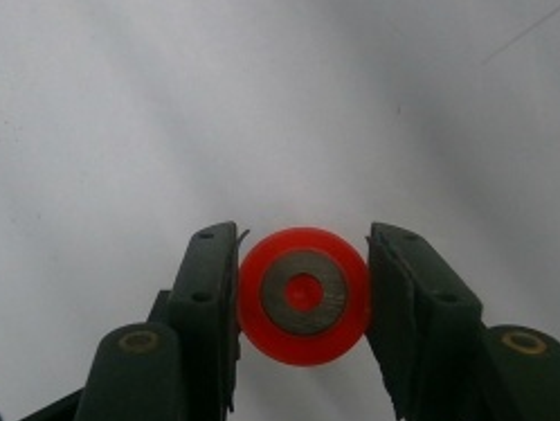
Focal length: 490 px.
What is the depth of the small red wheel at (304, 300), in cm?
9.7
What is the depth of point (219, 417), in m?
0.074
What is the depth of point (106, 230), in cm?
14.5
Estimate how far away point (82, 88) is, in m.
0.148
